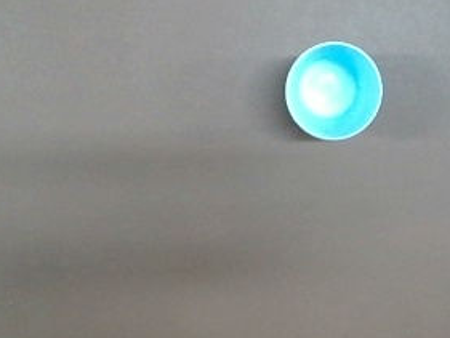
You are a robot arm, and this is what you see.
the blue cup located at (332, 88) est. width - 83 millimetres
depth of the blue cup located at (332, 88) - 560 millimetres
